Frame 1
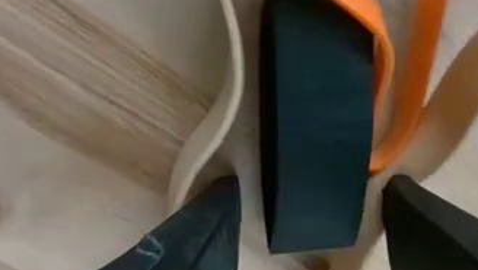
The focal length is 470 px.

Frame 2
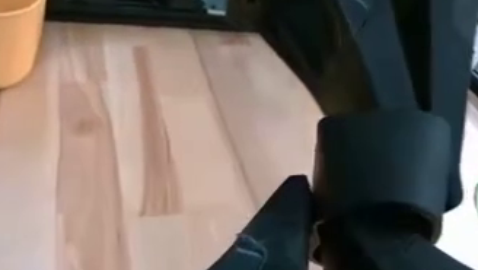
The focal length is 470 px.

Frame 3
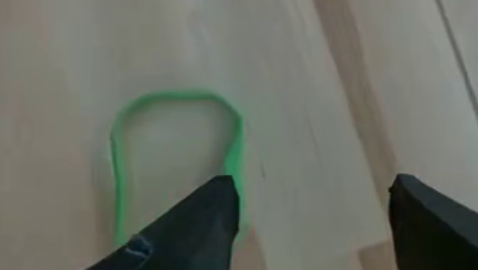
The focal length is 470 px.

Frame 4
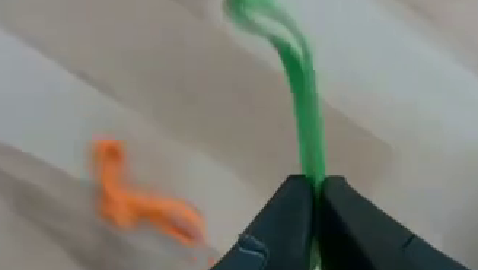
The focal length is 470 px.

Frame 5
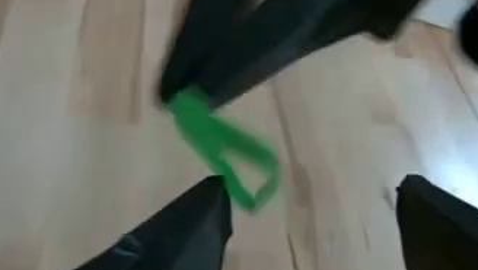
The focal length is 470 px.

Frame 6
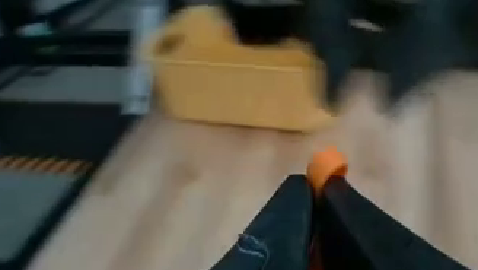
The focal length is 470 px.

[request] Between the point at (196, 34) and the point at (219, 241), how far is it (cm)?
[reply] 28.0 cm
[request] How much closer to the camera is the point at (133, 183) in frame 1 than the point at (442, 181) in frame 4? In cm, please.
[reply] 8.1 cm
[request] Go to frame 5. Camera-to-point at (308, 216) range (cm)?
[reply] 29.5 cm
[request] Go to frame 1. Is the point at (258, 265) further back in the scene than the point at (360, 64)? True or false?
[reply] true
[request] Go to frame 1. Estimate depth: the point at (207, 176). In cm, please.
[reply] 10.7 cm
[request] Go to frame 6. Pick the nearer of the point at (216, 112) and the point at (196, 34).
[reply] the point at (216, 112)
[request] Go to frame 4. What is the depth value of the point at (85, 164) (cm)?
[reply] 18.9 cm
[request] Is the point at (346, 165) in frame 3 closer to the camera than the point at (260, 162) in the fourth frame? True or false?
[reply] true
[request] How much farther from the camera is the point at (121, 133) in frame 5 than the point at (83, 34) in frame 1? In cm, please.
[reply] 19.4 cm
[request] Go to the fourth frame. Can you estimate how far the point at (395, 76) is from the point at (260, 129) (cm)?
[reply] 5.9 cm
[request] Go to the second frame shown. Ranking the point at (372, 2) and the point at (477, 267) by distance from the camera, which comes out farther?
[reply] the point at (477, 267)
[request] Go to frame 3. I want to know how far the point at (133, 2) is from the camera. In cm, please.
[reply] 16.3 cm
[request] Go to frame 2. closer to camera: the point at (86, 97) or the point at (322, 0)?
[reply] the point at (322, 0)
